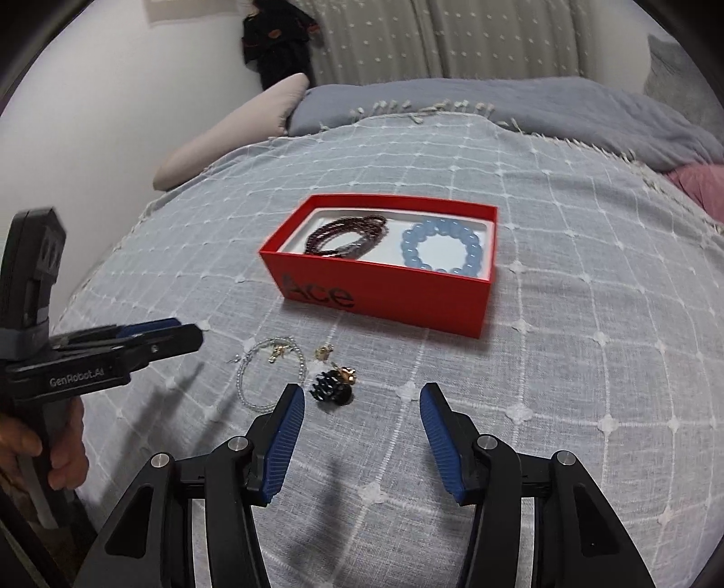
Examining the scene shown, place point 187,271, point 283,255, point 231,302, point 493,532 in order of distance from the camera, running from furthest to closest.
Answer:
point 187,271, point 231,302, point 283,255, point 493,532

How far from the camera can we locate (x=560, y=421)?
0.137 metres

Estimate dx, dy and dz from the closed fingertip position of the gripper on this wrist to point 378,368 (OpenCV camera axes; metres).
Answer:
(0.010, -0.002, 0.064)

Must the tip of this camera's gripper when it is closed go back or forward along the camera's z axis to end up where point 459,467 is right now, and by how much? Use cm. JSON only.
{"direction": "back", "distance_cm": 6.1}

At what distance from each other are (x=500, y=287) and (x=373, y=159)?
0.356 m

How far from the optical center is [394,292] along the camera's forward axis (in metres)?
0.189

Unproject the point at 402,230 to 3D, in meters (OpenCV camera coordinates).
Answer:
(0.032, -0.072, 0.221)

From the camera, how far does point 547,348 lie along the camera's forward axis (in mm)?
170

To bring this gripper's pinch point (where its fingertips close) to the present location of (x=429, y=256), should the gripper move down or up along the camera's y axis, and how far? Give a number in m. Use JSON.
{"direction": "up", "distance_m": 0.081}

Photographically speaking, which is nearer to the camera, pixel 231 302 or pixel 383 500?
pixel 383 500

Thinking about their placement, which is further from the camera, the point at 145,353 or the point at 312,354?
the point at 312,354

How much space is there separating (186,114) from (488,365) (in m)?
1.994

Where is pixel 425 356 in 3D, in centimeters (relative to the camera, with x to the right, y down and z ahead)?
(4.3, 2.6, 19.0)

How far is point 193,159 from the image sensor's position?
0.703 metres

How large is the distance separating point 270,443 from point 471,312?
0.144m

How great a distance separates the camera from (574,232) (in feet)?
0.771

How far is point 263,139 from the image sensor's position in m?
0.684

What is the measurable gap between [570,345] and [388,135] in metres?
0.578

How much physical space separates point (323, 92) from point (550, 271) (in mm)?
993

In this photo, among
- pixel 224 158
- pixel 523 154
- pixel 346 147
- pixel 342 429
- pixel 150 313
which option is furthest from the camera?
pixel 224 158

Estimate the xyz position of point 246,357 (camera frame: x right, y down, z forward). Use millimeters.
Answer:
(-100, 33, 224)

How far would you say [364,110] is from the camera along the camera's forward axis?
0.597 m

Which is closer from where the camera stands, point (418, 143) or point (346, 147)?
point (418, 143)

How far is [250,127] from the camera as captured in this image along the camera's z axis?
0.677m

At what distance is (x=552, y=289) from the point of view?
200 millimetres

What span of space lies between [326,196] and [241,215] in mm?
236

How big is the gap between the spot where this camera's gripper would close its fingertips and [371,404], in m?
0.053
